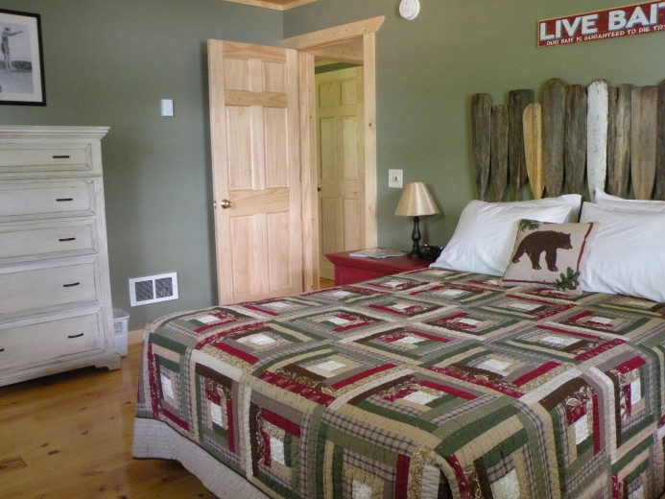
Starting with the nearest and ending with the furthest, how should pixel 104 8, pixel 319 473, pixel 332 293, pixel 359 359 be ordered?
pixel 319 473 < pixel 359 359 < pixel 332 293 < pixel 104 8

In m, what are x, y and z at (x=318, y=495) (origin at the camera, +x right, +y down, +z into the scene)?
(-0.04, 0.61, 1.60)

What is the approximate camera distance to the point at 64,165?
3.40 m

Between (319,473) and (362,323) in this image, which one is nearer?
(319,473)

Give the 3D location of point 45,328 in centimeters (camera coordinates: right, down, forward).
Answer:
(-152, 42, 342)

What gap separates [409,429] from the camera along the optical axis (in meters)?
1.44

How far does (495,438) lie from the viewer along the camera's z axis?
4.72 feet

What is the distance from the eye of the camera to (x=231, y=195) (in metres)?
4.46

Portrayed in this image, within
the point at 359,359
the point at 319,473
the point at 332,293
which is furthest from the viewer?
the point at 332,293

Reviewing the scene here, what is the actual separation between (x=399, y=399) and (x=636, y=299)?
1401 millimetres

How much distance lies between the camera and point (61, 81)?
12.7 ft

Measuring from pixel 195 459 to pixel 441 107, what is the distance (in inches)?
100

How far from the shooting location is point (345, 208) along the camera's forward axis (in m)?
5.88

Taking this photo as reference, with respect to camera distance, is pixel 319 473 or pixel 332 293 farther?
pixel 332 293

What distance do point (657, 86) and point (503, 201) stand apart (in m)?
0.97

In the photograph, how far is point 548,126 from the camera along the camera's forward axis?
3292 mm

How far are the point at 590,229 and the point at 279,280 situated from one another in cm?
259

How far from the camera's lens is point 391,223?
427 cm

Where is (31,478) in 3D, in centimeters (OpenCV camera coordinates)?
(-116, 88, 250)

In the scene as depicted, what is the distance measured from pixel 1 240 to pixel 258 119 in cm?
194

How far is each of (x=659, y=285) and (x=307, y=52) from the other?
3.19 meters

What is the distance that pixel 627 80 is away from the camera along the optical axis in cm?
303

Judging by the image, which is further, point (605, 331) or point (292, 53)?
point (292, 53)
